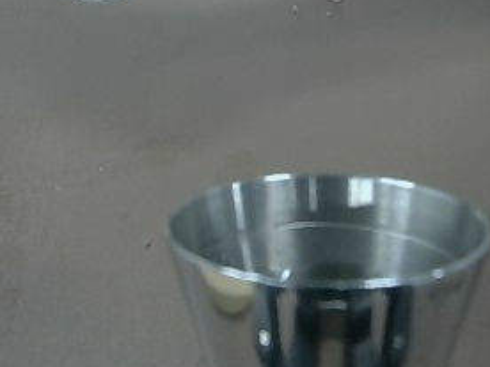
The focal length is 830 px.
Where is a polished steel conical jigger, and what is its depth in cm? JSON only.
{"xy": [329, 284], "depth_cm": 9.8}
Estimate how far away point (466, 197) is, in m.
0.350
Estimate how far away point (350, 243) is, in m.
0.137
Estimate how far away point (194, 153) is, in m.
0.391
